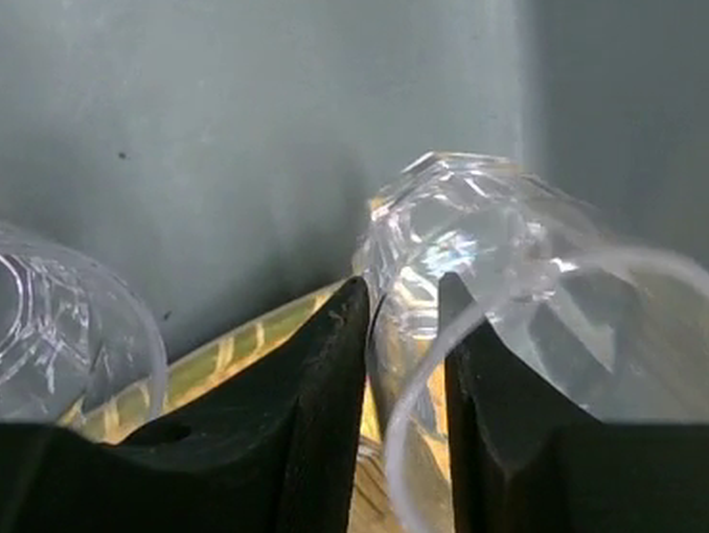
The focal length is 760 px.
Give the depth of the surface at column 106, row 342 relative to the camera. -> It's roughly 22.8cm from the lens.
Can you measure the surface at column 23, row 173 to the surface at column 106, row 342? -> It comes to 5.4cm.
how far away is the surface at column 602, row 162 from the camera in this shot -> Roughly 28.9cm from the viewpoint.
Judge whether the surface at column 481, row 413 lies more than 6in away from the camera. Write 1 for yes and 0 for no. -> 0
